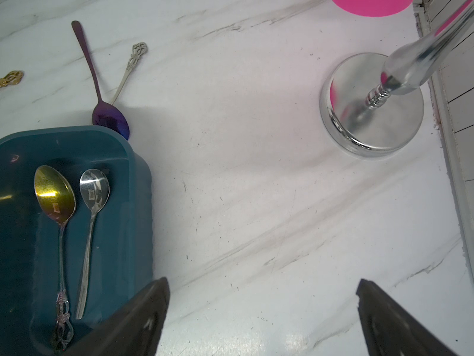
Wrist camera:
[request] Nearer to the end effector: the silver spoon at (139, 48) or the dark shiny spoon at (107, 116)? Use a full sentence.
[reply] Weighing the dark shiny spoon at (107, 116) against the silver spoon at (139, 48), the one closer to the hand is the dark shiny spoon.
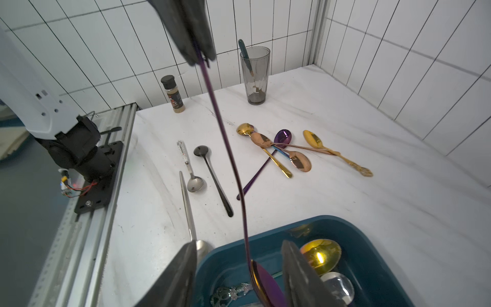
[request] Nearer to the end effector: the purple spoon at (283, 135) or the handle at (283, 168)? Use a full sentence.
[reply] Weighing the handle at (283, 168) against the purple spoon at (283, 135), the one closer to the hand is the handle.
